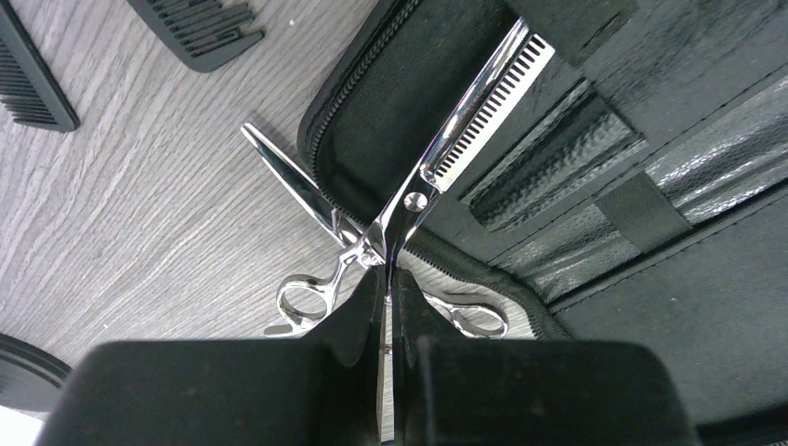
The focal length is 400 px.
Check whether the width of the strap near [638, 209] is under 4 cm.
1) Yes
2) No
1
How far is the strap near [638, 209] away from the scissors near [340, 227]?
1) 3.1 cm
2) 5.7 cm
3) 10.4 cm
3
